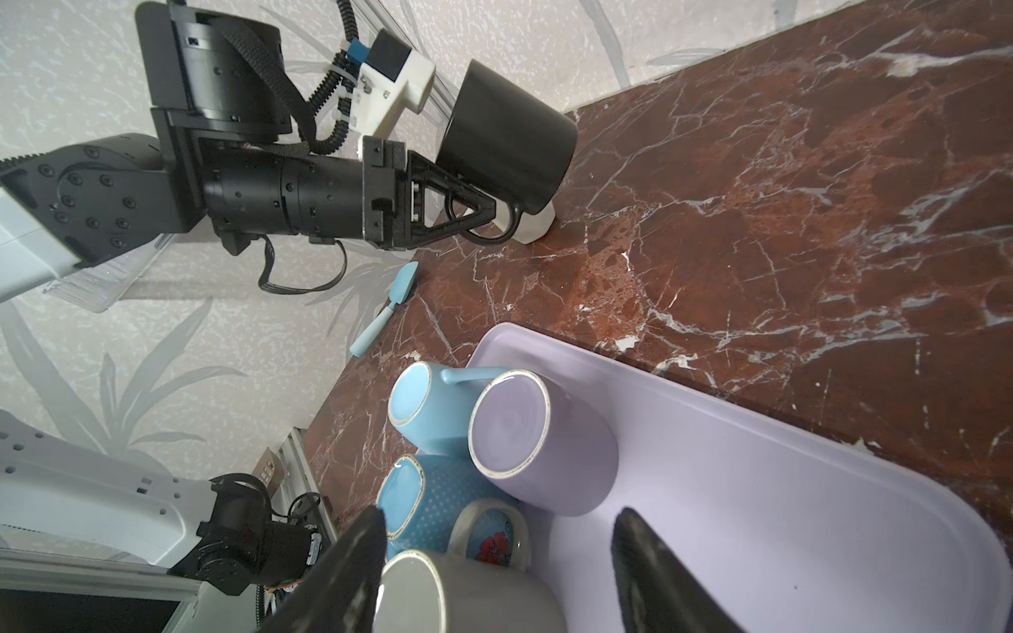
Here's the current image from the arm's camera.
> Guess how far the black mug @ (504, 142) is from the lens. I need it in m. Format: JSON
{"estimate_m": 0.265}
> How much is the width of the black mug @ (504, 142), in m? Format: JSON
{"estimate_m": 0.095}
